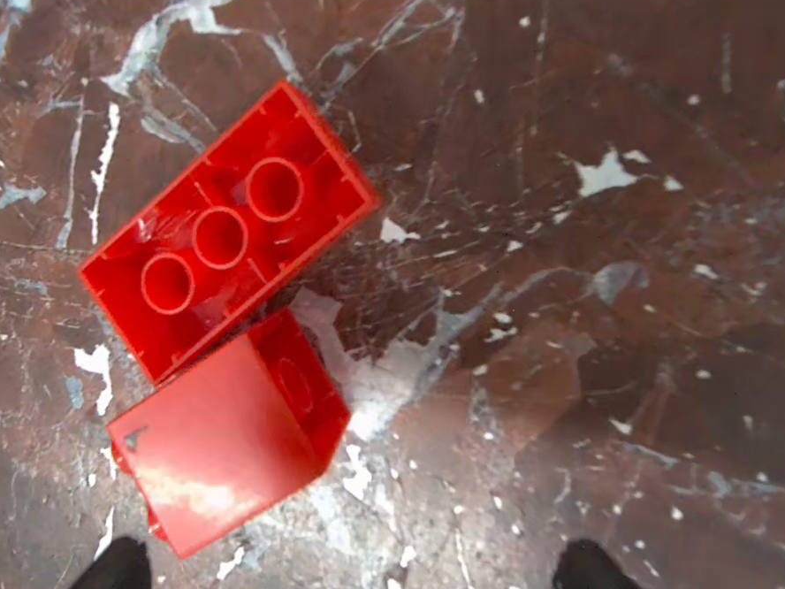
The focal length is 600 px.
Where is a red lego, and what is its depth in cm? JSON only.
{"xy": [275, 189], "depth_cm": 13.2}
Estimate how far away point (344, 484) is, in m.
0.153
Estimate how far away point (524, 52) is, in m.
0.140
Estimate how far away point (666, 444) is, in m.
0.138
